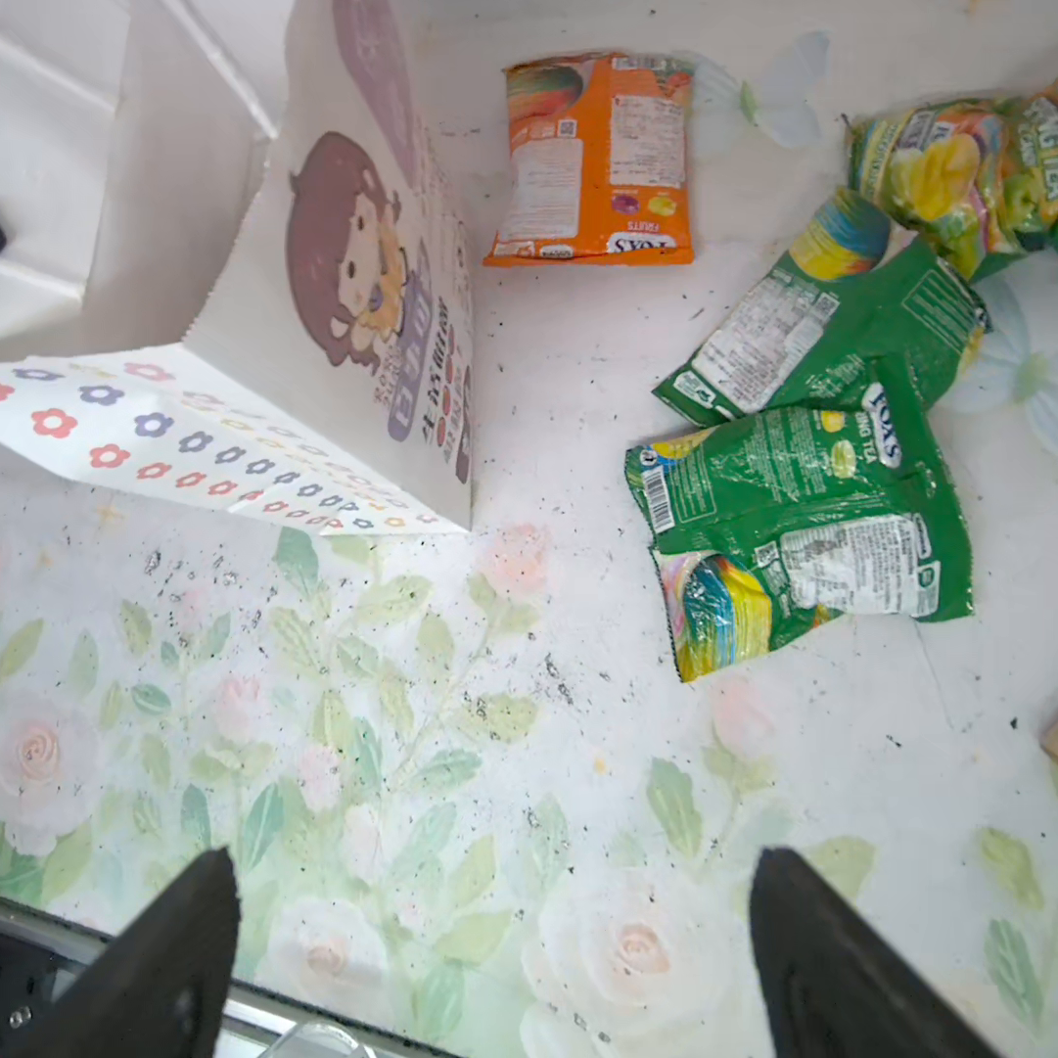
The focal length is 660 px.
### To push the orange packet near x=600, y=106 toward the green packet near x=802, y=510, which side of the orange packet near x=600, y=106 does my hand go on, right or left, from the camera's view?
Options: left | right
left

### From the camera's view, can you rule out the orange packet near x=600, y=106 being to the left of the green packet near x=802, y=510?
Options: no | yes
no

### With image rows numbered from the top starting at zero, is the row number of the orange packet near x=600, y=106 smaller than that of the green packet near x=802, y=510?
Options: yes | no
yes

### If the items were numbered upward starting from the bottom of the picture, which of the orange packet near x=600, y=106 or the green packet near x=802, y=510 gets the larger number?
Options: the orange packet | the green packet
the orange packet

